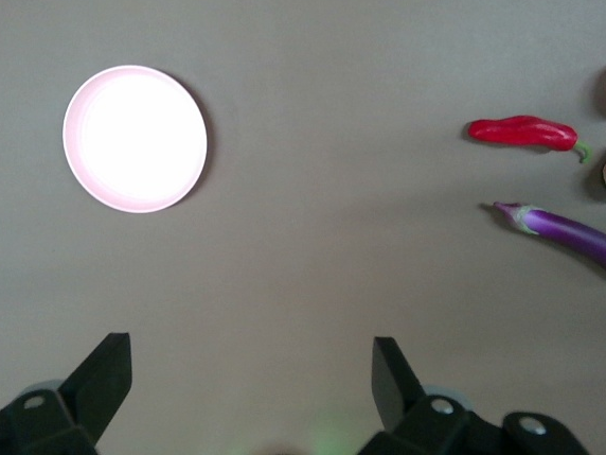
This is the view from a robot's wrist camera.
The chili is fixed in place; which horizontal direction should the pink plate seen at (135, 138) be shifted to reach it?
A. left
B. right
B
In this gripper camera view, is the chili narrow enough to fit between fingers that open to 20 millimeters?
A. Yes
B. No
B
